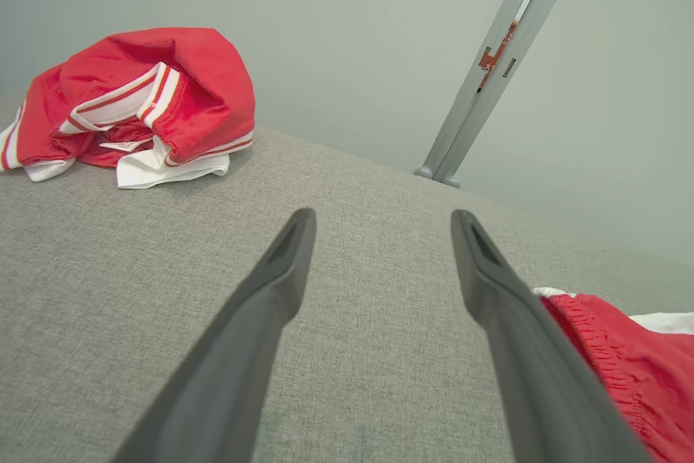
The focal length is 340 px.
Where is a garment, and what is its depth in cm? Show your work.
Pixel: (141, 109)
Endpoints: (9, 126), (253, 95)
Apparent span = sqrt((253 - 9)**2 + (126 - 95)**2) = 246 px
True span ~ 18.1 cm
Distance = focal length * true span / apparent span = 340 * 18.1 / 246 = 25.0 cm
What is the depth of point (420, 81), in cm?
63.1
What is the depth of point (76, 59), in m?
0.278
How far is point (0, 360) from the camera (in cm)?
14.4
